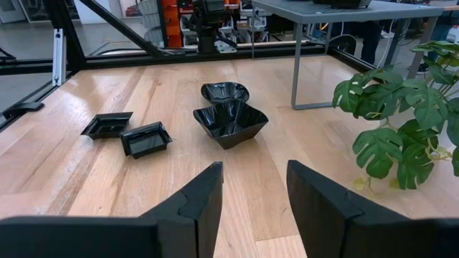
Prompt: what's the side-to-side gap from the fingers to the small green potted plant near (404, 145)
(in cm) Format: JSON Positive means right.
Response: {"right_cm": 17.1}

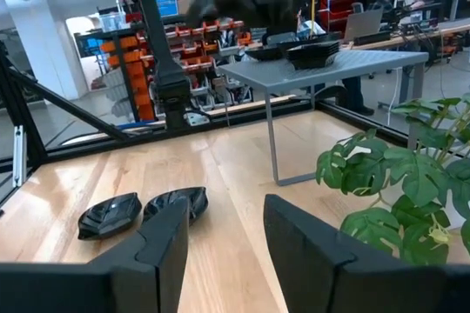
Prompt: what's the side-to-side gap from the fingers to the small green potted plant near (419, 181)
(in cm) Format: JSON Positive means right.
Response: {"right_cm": 17.3}

